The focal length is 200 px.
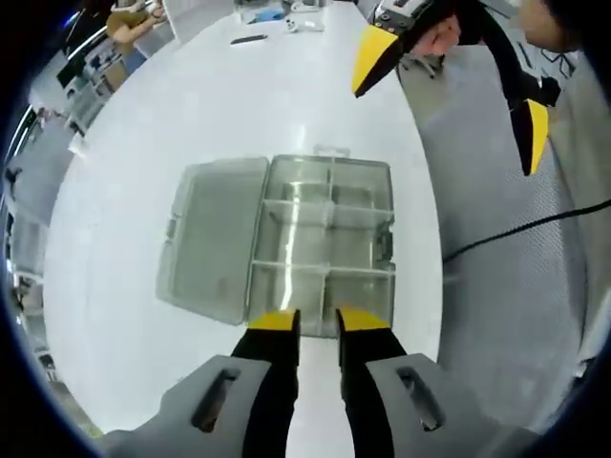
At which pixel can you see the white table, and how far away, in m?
[239, 105], 0.286 m

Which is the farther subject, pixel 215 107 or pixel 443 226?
pixel 215 107

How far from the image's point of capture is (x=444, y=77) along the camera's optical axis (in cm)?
173.3

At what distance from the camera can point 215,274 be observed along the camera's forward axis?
177 millimetres

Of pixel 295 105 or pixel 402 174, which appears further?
pixel 295 105

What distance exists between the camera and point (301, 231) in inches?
8.40

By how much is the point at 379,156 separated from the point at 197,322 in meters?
0.300

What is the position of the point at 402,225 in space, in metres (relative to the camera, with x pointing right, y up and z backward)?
(0.099, -0.004, -0.215)

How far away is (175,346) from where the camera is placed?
0.542 feet

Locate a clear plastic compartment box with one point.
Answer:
(389,239)

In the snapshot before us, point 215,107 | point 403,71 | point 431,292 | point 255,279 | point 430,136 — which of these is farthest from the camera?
point 403,71

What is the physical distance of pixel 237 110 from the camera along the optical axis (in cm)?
28.2

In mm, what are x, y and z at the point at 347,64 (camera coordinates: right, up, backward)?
(72, 339, -333)

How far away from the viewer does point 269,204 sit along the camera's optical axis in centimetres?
17.2

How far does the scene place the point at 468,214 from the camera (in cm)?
20.1

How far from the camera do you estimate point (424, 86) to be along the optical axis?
64.71 inches

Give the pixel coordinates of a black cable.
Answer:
[516,229]

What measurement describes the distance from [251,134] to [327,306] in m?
0.244

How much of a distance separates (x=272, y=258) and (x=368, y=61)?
0.188 m

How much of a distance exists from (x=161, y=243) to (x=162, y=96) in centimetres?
41.3
